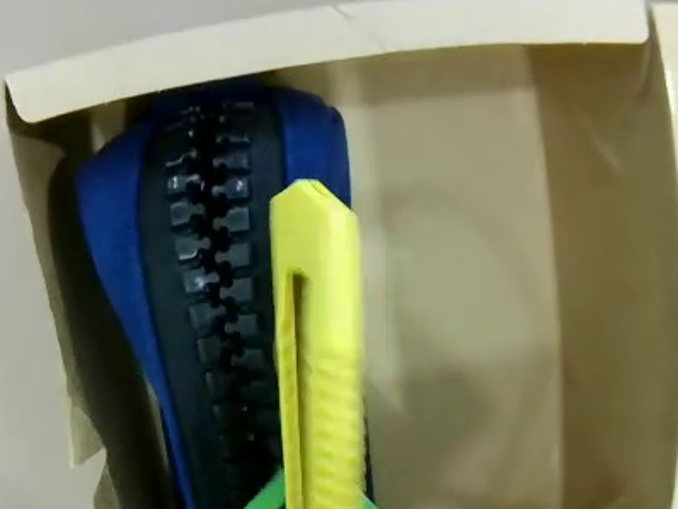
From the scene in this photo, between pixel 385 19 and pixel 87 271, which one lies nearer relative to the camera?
pixel 385 19

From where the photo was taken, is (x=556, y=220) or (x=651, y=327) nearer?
(x=651, y=327)

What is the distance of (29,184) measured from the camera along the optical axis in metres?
0.145

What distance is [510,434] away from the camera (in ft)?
0.855

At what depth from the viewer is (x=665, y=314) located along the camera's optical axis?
18.4 centimetres

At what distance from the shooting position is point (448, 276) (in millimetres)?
247

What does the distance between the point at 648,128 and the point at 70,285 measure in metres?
0.180

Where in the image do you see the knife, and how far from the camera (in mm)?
[319, 409], 107 mm

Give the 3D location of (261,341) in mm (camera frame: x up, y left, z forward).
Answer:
(-21, 19, 149)

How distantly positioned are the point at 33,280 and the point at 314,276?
0.163m

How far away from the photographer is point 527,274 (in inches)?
9.95

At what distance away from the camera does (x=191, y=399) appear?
15.1cm

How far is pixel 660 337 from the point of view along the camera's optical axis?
18.8 cm

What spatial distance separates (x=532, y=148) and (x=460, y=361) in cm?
9.3

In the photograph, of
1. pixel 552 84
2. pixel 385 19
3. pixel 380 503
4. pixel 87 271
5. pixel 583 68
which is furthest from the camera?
pixel 380 503

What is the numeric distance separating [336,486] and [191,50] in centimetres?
10.4

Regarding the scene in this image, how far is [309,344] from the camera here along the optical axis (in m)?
0.107

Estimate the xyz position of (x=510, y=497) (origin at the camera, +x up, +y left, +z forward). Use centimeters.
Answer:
(-11.1, -8.1, 26.4)

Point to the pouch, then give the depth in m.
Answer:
[123,237], 0.148 m
